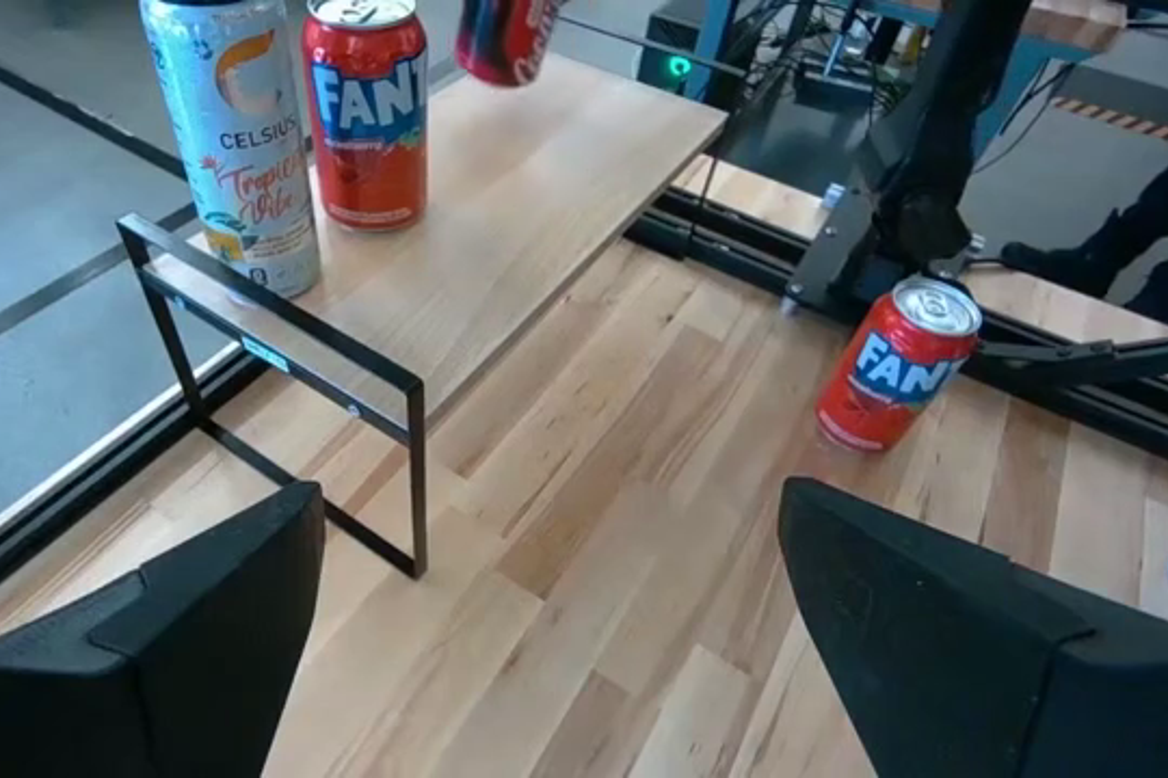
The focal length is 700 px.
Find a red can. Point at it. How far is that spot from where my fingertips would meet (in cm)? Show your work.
Where the fingertips would meet: pixel (555, 516), depth ≈ 11.0 cm
Red can: pixel (913, 342), depth ≈ 44.6 cm
Forward = object depth − fingertip depth = 44.6 − 11.0 = 33.6 cm
Right of the fingertips ≈ 26.2 cm
Down from the fingertips ≈ -5.2 cm
Distance = √(forward² + right² + down²) = √(33.6² + 26.2² + (-5.2)²) = 42.9 cm
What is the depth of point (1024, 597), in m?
0.07
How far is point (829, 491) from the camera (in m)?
0.10
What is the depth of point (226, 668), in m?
0.08
